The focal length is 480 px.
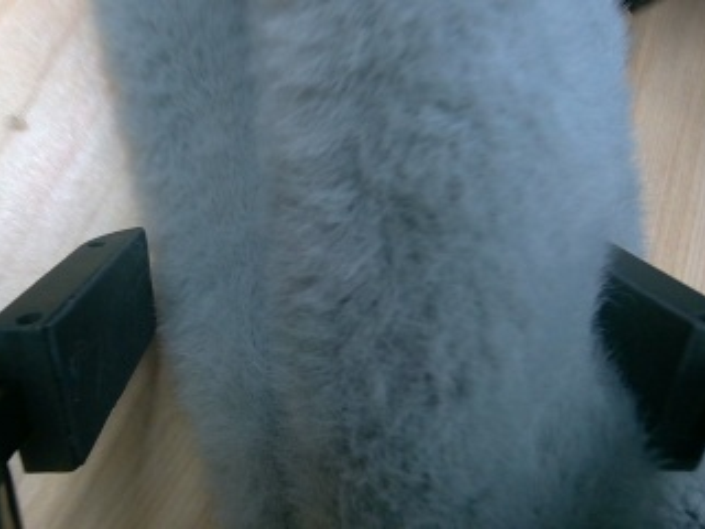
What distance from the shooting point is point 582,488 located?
8.4cm

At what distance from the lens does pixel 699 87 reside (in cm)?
20.0

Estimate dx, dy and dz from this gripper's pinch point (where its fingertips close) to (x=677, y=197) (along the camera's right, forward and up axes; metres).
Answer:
(0.113, 0.065, 0.025)

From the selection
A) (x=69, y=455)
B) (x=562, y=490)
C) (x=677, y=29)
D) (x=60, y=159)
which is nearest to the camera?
(x=69, y=455)

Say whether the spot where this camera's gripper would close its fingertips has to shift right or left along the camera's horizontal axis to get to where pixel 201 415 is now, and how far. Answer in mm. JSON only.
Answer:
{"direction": "left", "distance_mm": 28}

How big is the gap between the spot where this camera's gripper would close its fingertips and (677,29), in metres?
0.191

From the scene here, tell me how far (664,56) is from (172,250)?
8.06 inches

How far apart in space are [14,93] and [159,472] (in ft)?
0.305

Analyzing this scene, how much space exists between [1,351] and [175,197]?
0.049 meters

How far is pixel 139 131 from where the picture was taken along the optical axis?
0.101 m

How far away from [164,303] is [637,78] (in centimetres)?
19.0

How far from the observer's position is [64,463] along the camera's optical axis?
6.3 centimetres

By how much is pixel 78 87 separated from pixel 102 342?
0.073 meters

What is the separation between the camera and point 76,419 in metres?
0.064

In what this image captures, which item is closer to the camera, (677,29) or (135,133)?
(135,133)

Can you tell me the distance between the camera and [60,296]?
0.213 feet

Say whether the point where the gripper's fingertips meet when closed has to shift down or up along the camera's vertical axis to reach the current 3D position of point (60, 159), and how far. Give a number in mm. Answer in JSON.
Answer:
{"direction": "up", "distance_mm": 26}

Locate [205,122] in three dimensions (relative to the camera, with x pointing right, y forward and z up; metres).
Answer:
(-0.032, 0.102, 0.031)

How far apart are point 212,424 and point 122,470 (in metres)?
0.023

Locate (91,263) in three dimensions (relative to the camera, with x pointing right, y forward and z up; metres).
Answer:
(-0.043, 0.074, 0.000)

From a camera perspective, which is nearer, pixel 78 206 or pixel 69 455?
pixel 69 455

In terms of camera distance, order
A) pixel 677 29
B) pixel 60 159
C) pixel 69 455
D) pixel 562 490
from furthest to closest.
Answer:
pixel 677 29
pixel 60 159
pixel 562 490
pixel 69 455

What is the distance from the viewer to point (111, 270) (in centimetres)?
7.5

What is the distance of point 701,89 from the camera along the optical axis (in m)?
0.199

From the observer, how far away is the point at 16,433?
0.195 ft

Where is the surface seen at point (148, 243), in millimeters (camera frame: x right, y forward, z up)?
(-43, 96, 4)

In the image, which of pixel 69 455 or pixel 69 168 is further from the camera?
pixel 69 168
